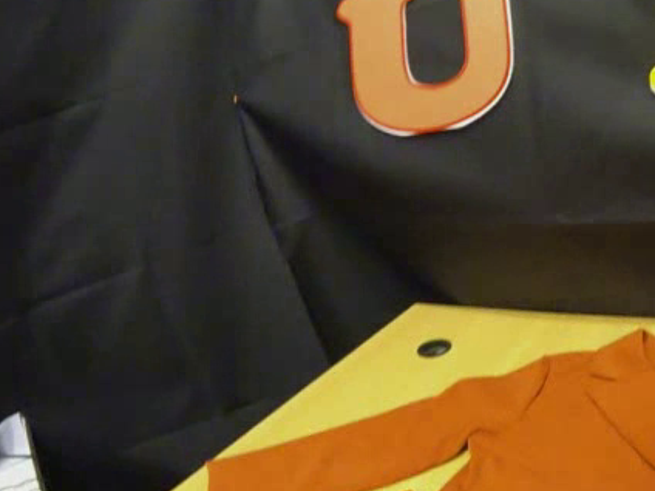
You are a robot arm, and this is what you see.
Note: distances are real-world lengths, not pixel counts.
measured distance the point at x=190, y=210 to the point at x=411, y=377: 21 inches.
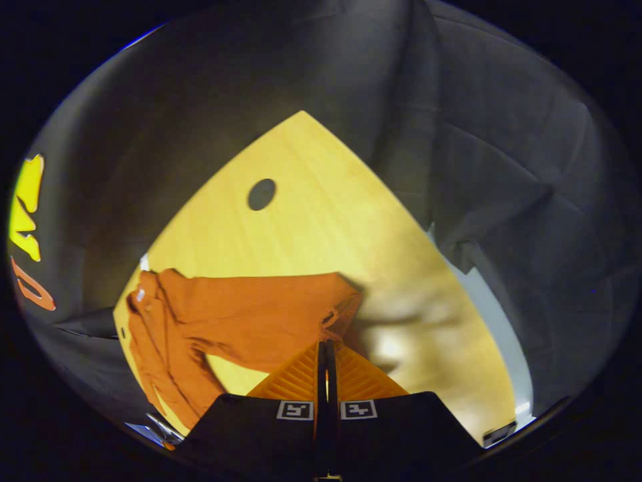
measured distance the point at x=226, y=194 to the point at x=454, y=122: 20 inches.
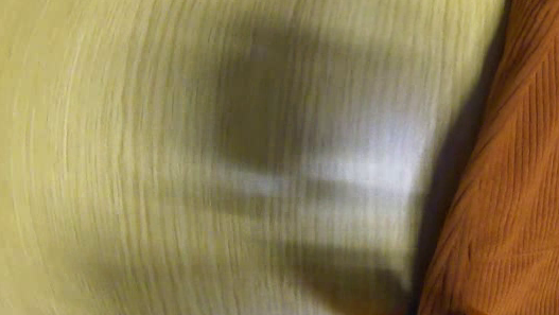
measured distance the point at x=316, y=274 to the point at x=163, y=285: 3 inches.
